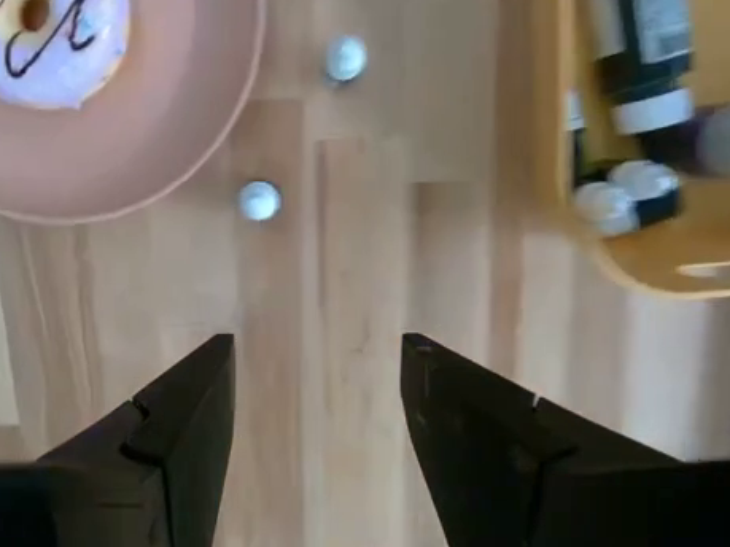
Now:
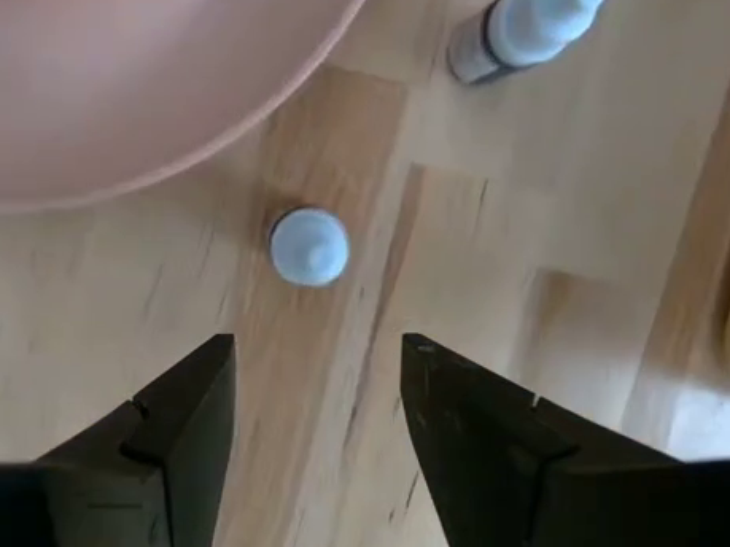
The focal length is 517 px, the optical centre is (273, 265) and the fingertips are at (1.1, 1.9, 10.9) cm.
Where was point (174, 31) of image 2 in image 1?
[165, 108]
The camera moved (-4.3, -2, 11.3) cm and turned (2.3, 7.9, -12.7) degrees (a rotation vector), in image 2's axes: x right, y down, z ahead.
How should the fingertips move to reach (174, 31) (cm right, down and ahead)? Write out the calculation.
In image 1: (165, 108)
Lens distortion: small
Corrected for the turn = (165, 108) rotated by (-2.3, -7.9, 12.7) degrees = (127, 97)
Disparity in y = 97 - 31 = 66 px
Pixels from centre = 97 - 265 = -168 px
Depth = (focal length · move down - pixels from centre · move ahead) / disparity = (517 · (-2) - (-168) · 11.3) / 66 = (-1034 - (-1898.4)) / 66 = 864.4 / 66 = 13.1 cm
Right of the camera = (x - centre x) · depth / focal length = (174 - 273) · 13.1 / 517 = -2.5 cm
Down from the camera = (y - centre y) · depth / focal length = (31 - 265) · 13.1 / 517 = -5.9 cm
Offset = (right, down, depth) - fingertips = (-2.5, -5.9, 13.1) - (1.1, 1.9, 10.9) = (-3.6, -7.8, 2.2) cm
Is that point where the fingertips would close? no
